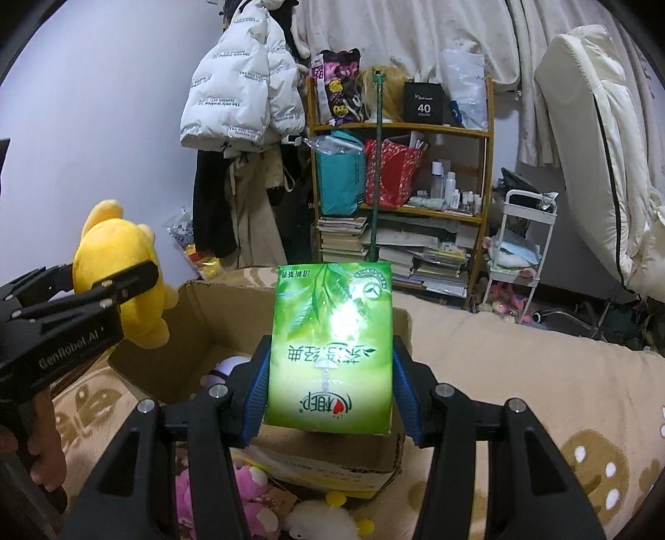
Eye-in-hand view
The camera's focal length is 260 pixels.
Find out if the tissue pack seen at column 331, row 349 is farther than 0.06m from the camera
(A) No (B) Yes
(B)
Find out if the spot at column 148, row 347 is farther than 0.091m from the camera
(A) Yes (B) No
(A)
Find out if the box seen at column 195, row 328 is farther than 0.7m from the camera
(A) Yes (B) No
(B)
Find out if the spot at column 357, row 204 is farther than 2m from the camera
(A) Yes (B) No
(B)
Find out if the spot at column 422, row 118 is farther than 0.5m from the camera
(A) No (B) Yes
(B)
